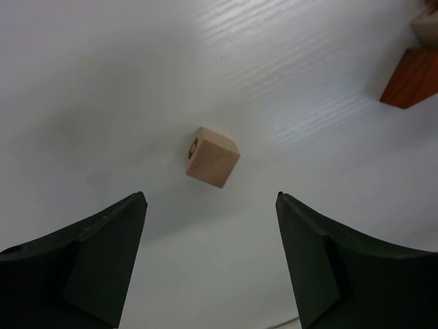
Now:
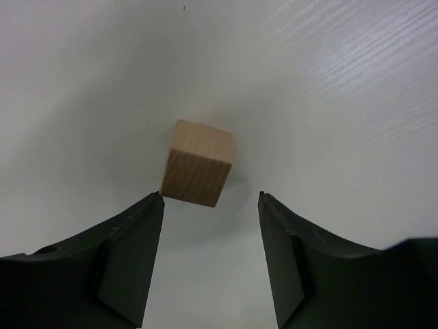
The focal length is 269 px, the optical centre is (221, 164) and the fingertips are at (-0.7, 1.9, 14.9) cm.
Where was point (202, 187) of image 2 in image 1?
[216, 171]
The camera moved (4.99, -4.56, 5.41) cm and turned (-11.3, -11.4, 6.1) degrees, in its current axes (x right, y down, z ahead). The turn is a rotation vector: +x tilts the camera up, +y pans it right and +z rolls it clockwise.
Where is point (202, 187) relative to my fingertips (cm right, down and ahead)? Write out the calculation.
Same point in image 1: (216, 171)
Lens distortion: small
Corrected for the turn = (216, 171) rotated by (11.3, 11.4, -6.1) degrees = (268, 115)
Disparity in y = 115 - 187 = -72 px
Pixels from centre = 115 - 164 = -49 px
Depth = (focal length * move down - pixels from centre * move ahead) / disparity = (269 * (-4.56) - (-49) * 5.41) / (-72) = (-1226.64 - (-265.09)) / (-72) = -961.55 / (-72) = 13.4 cm
Right of the camera = (x - centre x) * depth / focal length = (202 - 221) * 13.4 / 269 = -0.9 cm
Down from the camera = (y - centre y) * depth / focal length = (187 - 164) * 13.4 / 269 = 1.1 cm
Offset = (right, down, depth) - fingertips = (-0.9, 1.1, 13.4) - (-0.7, 1.9, 14.9) = (-0.2, -0.8, -1.5) cm
Between the fingers? maybe
